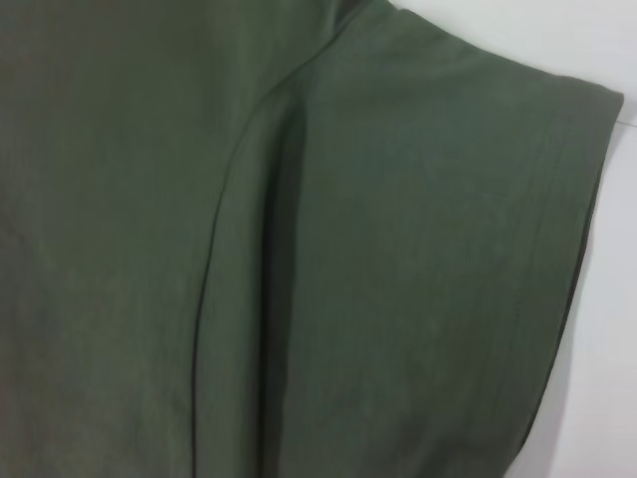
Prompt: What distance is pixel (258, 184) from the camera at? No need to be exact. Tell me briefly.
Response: Pixel (258, 184) appears at a camera distance of 0.22 m.

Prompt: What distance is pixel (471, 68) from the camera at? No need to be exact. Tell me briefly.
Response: Pixel (471, 68) appears at a camera distance of 0.22 m.

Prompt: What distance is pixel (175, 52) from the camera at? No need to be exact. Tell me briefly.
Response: Pixel (175, 52) appears at a camera distance of 0.24 m.

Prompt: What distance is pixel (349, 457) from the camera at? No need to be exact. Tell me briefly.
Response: Pixel (349, 457) appears at a camera distance of 0.20 m.

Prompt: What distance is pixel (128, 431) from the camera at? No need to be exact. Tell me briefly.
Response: Pixel (128, 431) appears at a camera distance of 0.22 m.

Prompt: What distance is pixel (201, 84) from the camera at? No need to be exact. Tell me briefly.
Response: Pixel (201, 84) appears at a camera distance of 0.23 m.

